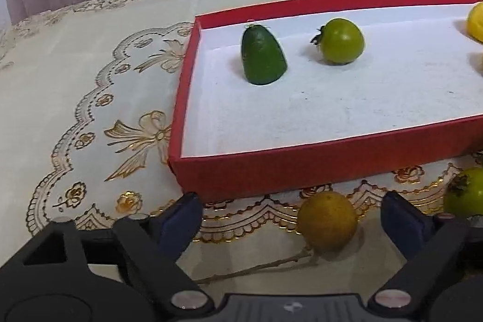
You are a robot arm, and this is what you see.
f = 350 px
[request] Would the small yellow fruit seen at 327,216 need a longer hook than the dark green oval fruit seen at 265,64 to pull it in to the camera?
[reply] no
[request] A time-of-flight sensor at the camera times light round trips. Which gives the shorter round trip: the dark green oval fruit seen at 265,64 or the small yellow fruit seen at 327,216?
[reply] the small yellow fruit
